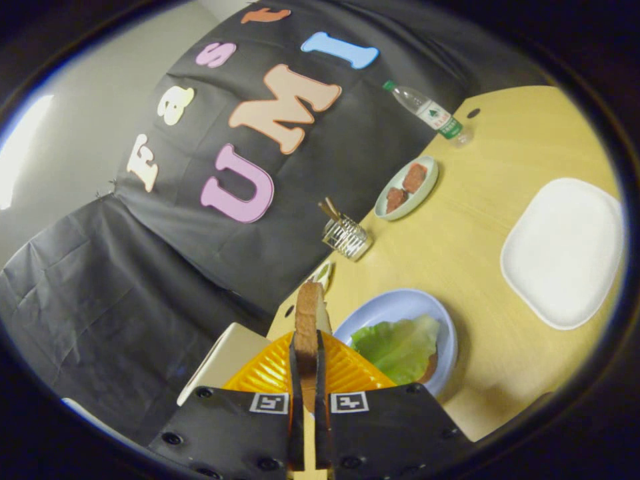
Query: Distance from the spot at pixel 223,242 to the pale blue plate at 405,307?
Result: I get 870 millimetres.
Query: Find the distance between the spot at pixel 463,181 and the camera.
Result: Close to 311 millimetres.
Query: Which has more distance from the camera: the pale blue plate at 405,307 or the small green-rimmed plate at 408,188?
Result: It's the small green-rimmed plate.
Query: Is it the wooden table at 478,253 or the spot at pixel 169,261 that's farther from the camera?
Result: The spot at pixel 169,261 is the farther one.
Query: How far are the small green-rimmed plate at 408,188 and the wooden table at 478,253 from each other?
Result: approx 310 millimetres
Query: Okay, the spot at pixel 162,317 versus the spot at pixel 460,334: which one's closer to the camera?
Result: I'd say the spot at pixel 460,334.
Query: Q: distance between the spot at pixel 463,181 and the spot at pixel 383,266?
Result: My estimate is 232 millimetres.
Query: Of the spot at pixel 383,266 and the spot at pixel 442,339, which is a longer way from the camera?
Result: The spot at pixel 383,266 is farther.
